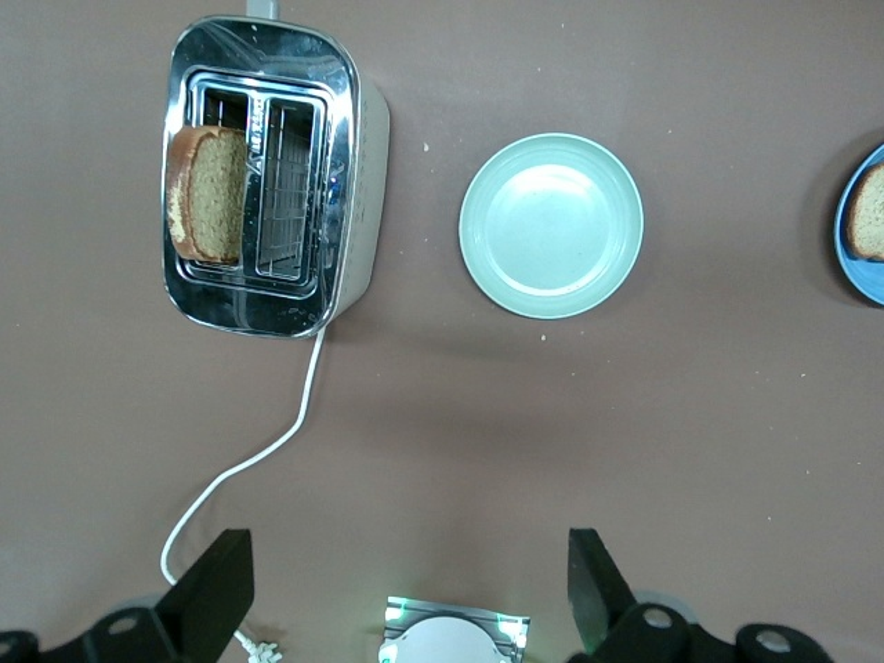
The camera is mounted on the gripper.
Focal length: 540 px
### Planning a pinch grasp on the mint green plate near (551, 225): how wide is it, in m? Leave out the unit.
0.199

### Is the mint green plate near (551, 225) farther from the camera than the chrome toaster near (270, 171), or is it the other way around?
mint green plate

